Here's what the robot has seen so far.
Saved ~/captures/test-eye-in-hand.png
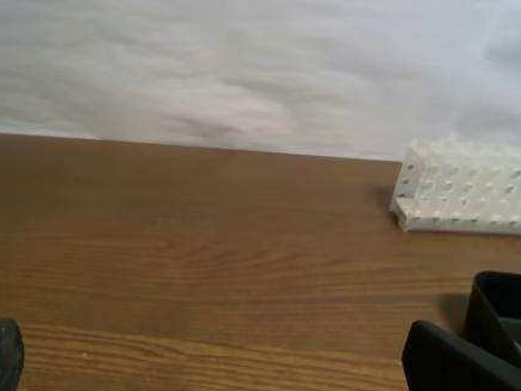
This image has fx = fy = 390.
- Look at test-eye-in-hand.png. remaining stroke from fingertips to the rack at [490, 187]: 33.0 centimetres
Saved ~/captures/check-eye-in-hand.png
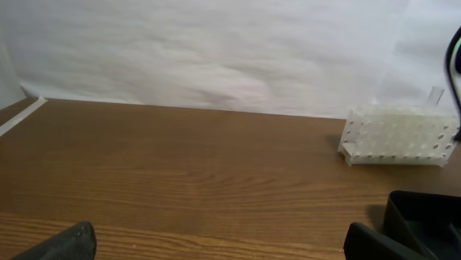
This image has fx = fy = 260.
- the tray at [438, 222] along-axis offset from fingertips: 19.4 centimetres
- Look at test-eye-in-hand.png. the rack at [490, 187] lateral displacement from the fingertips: 28.2 centimetres right
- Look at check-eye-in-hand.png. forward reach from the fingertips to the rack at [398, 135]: 33.1 centimetres
